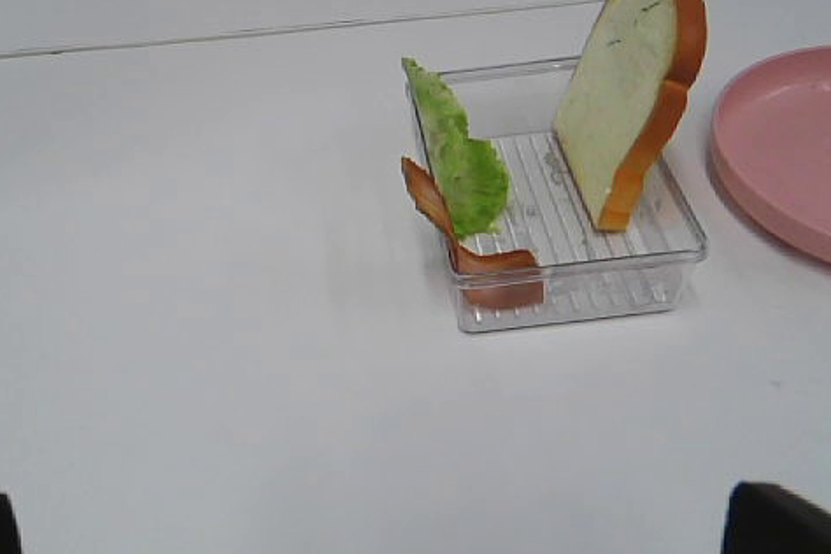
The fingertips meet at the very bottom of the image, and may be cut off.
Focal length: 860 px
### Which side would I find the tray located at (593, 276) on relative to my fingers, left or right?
The tray located at (593, 276)? right.

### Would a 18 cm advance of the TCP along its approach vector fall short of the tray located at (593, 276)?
yes

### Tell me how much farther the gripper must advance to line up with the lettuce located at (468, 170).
The lettuce located at (468, 170): 40.6 cm.

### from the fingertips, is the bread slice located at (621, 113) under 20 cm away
no

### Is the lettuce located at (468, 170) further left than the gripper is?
no

